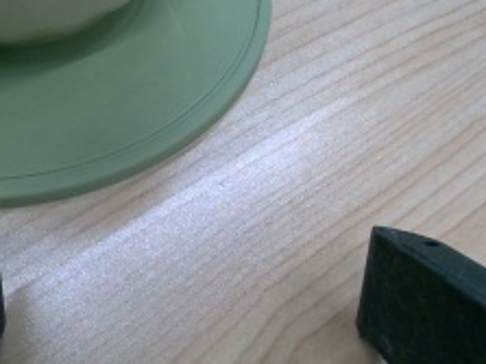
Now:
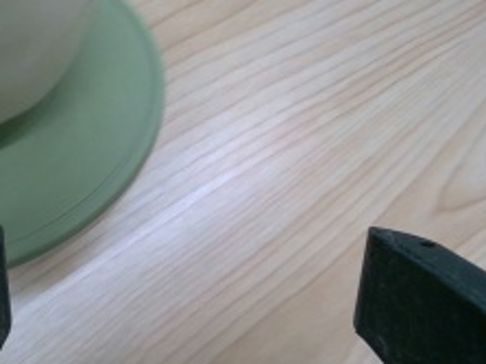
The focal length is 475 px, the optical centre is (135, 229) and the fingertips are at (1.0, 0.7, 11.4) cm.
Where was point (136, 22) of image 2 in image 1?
out of view
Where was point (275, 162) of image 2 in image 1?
[405, 86]
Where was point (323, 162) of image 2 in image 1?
[466, 86]
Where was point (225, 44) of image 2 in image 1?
out of view
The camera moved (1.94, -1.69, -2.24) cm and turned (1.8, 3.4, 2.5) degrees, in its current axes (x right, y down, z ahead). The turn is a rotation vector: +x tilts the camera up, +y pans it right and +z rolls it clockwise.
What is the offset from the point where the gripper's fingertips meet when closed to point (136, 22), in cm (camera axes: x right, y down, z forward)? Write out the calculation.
Match in image 1: out of view, so can't triangulate
Depth by eye ~ 18.7 cm
Right of the camera = (x - centre x) * depth / focal length = (136 - 135) * 18.7 / 475 = 0.0 cm
Down from the camera = (y - centre y) * depth / focal length = (22 - 229) * 18.7 / 475 = -8.1 cm
Offset = (right, down, depth) - fingertips = (0.0, -8.1, 18.7) - (1.0, 0.7, 11.4) = (-1.0, -8.8, 7.3) cm
Between the fingers? no
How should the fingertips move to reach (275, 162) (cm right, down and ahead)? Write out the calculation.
Match in image 1: (405, 86)
Lens distortion: small
Corrected for the turn = (405, 86) rotated by (-1.8, -3.4, -2.5) degrees = (361, 96)
Parallax in x = 361 - 275 = 86 px
Pixels from centre = 361 - 135 = 226 px
Depth = (focal length * move right - pixels from centre * move ahead) / parallax = (475 * 1.94 - 226 * (-2.24)) / 86 = (921.5 - (-506.24)) / 86 = 1427.74 / 86 = 16.6 cm
Right of the camera = (x - centre x) * depth / focal length = (275 - 135) * 16.6 / 475 = 4.9 cm
Down from the camera = (y - centre y) * depth / focal length = (162 - 229) * 16.6 / 475 = -2.3 cm
Offset = (right, down, depth) - fingertips = (4.9, -2.3, 16.6) - (1.0, 0.7, 11.4) = (3.9, -3.0, 5.2) cm
Between the fingers? no
